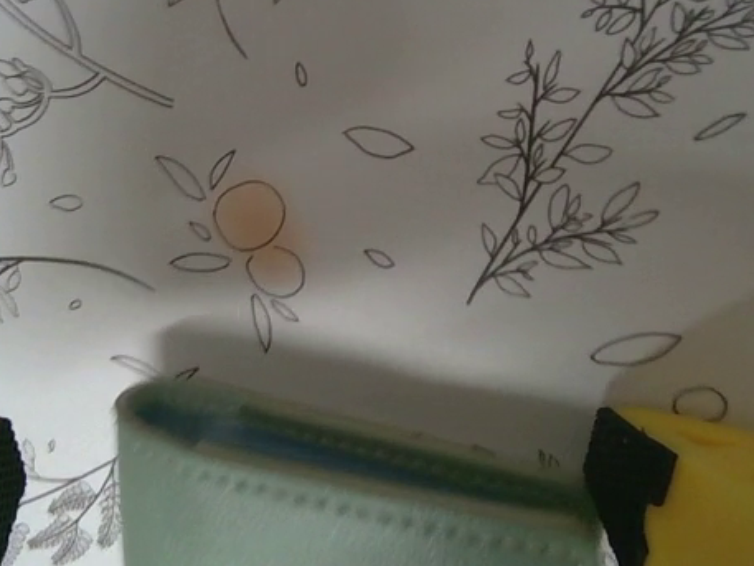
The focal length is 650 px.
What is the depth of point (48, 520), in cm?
13.8
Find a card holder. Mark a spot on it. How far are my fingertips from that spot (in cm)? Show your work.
Where the fingertips would meet: pixel (305, 441), depth ≈ 9.3 cm
Card holder: pixel (253, 494), depth ≈ 10.1 cm
Forward = object depth − fingertip depth = 10.1 − 9.3 = 0.8 cm
Right of the fingertips ≈ -0.8 cm
Down from the fingertips ≈ 1.1 cm
Total distance = √(forward² + right² + down²) = √(0.8² + (-0.8)² + 1.1²) = 1.6 cm
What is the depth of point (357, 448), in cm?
10.2
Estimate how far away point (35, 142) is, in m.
0.114
